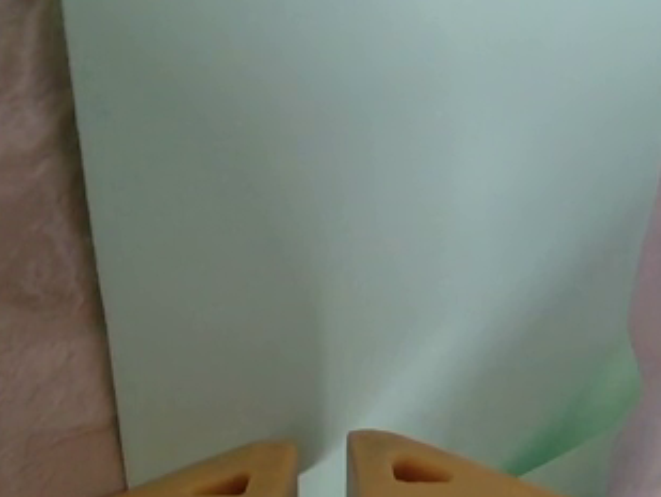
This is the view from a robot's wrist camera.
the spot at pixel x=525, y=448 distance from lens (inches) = 5.7
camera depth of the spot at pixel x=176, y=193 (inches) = 2.7
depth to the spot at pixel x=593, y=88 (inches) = 4.4
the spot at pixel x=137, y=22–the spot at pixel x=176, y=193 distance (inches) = 0.6
